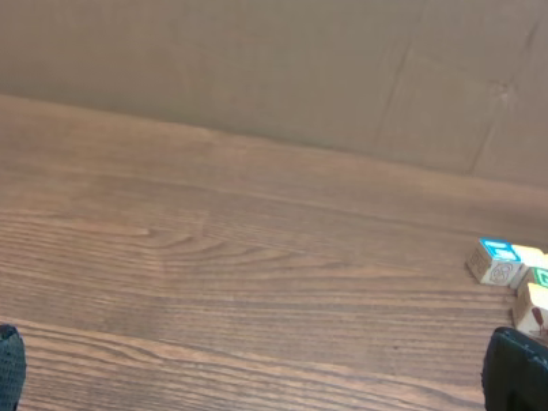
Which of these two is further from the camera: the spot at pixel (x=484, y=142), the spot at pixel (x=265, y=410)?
the spot at pixel (x=484, y=142)
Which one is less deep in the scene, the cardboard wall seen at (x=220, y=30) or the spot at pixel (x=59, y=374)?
the spot at pixel (x=59, y=374)
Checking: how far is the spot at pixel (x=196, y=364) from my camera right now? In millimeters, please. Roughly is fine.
about 285 millimeters
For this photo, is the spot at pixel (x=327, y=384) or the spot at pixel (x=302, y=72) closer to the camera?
the spot at pixel (x=327, y=384)
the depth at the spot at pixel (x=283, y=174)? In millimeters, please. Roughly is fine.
about 535 millimeters
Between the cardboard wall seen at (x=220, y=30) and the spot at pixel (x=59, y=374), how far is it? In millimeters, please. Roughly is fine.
about 444 millimeters
